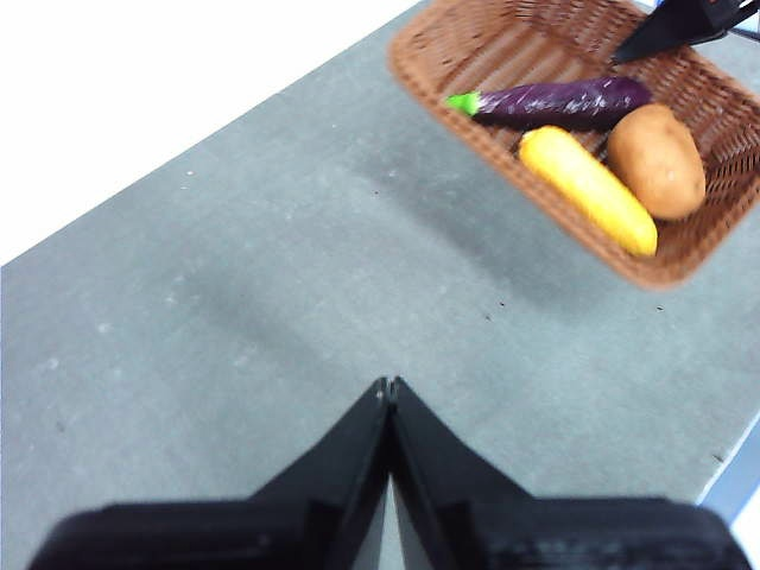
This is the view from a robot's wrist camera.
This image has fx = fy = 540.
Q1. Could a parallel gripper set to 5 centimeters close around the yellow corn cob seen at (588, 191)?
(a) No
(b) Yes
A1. (b)

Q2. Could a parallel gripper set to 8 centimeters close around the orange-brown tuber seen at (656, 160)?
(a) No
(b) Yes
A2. (b)

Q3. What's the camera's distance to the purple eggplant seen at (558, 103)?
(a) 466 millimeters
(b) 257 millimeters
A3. (a)

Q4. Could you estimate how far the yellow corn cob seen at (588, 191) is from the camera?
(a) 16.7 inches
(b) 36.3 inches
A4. (a)

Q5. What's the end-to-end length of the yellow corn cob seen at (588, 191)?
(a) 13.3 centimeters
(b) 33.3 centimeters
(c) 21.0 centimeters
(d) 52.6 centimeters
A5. (a)

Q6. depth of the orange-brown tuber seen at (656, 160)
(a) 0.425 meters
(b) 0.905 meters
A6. (a)

